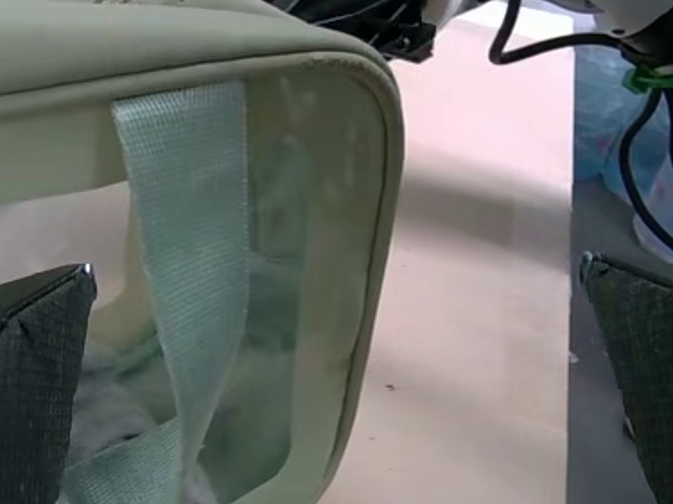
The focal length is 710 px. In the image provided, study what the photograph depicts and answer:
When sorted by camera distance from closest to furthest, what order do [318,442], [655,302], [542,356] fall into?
[655,302] → [318,442] → [542,356]

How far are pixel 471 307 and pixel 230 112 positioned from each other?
210 mm

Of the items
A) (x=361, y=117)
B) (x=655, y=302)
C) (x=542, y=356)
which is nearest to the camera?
(x=655, y=302)

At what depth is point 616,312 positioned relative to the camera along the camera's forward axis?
3.78 inches

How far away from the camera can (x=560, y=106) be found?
0.518 m

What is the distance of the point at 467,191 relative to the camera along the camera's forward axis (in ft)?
1.314

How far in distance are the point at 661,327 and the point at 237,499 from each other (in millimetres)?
141

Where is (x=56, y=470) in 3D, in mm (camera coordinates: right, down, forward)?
(-34, 26, 83)

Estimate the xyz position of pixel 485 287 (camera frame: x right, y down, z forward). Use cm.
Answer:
(6.8, 1.6, 33.2)

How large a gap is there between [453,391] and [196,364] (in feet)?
0.488

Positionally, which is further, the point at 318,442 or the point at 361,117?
the point at 318,442

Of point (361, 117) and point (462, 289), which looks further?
point (462, 289)

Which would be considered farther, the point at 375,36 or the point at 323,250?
the point at 375,36

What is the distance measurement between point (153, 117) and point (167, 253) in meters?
0.028

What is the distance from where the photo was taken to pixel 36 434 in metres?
0.077

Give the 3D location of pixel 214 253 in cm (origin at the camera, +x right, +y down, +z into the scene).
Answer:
(-2.5, 0.0, 14.1)

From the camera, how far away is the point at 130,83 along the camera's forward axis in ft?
0.367

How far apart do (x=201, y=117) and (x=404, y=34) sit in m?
0.123

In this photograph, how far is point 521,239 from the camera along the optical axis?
0.370m

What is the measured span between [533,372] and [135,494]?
17.6 centimetres

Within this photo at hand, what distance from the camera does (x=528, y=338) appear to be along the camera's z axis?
1.012ft

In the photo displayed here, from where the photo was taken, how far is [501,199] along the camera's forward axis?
15.73 inches

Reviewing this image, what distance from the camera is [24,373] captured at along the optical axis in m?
0.076
